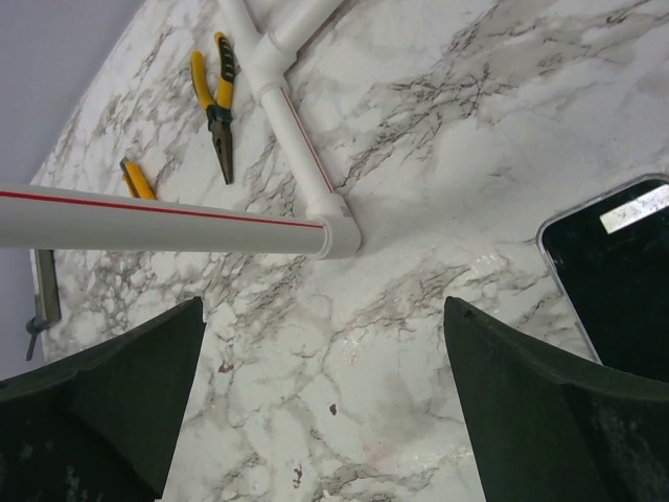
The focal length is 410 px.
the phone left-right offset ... right 0.155 metres
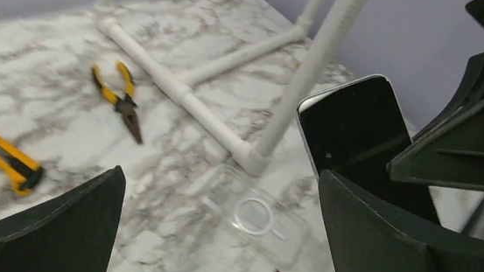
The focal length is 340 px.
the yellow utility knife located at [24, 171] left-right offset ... left 0.241 metres
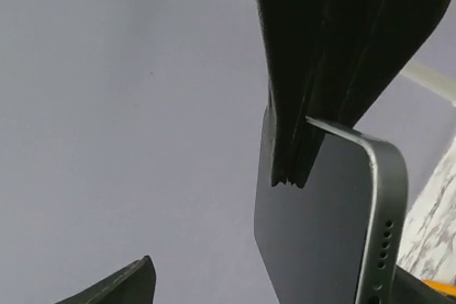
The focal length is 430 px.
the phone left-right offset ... right 0.019 metres
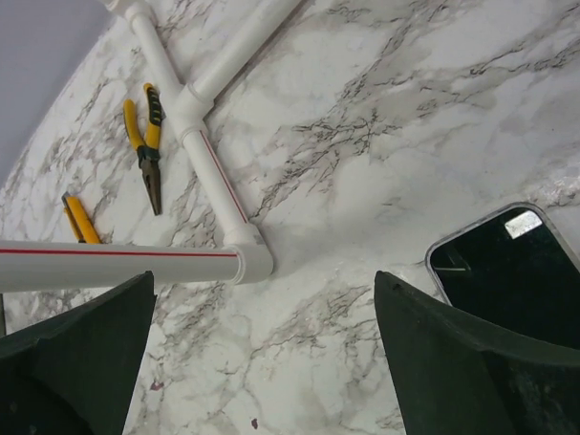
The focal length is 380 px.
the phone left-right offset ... right 0.144 metres
